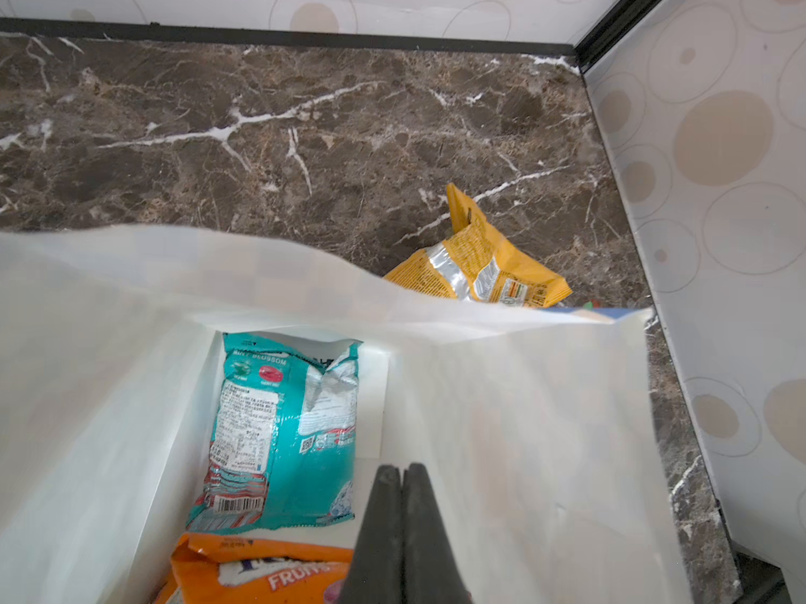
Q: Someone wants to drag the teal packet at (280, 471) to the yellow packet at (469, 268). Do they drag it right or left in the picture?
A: right
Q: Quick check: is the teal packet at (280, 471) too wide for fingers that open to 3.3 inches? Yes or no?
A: yes
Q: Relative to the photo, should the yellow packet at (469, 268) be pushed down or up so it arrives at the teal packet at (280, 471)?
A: down
